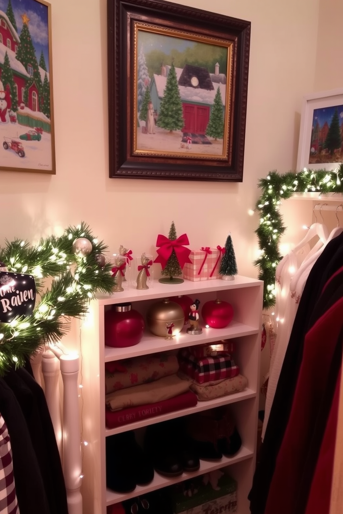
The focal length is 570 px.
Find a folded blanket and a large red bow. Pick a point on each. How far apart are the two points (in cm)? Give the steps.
Folded blanket: at (149, 410), depth ≈ 195.5 cm
Large red bow: at (172, 246), depth ≈ 206.1 cm
Offset across the image ≈ 56.5 cm
Depth offset = 206.1 − 195.5 = 10.6 cm
Straight-line distance = √(offset across the image² + depth offset²) = √(56.5² + 10.6²) = 57.5 cm
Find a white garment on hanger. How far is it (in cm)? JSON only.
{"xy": [289, 305], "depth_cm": 212.0}
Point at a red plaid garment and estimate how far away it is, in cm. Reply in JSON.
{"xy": [206, 367], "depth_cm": 211.9}
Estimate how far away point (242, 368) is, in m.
2.25
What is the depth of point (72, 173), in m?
1.98
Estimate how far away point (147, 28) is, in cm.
200.7
